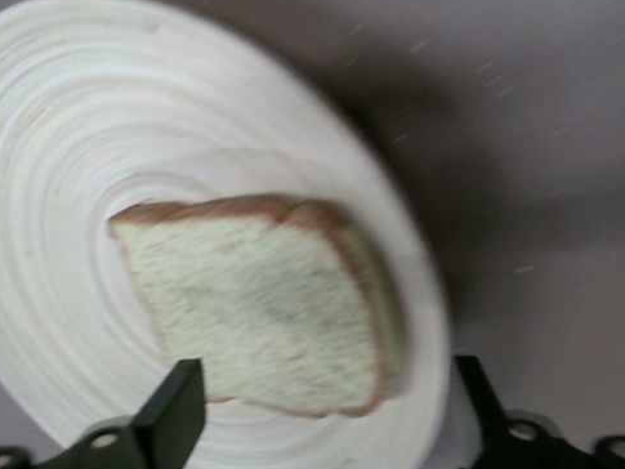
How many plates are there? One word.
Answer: One
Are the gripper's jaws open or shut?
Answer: Open
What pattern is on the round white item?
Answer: It has swirling concentric rings.
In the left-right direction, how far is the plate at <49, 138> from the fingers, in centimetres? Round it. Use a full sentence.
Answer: Measured sideways from the fingers, the position of the plate at <49, 138> is 15 centimeters to the left.
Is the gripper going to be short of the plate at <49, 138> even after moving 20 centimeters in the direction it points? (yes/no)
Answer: No
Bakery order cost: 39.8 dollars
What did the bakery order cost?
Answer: 39.8 dollars
